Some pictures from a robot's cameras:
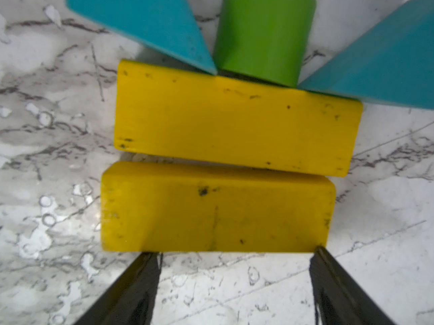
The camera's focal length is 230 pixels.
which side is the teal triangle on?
right
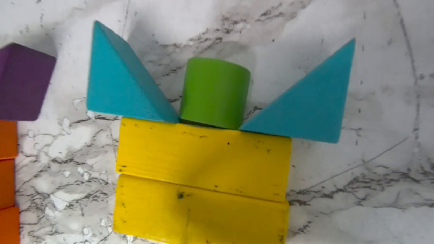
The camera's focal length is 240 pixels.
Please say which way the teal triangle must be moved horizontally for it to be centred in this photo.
left
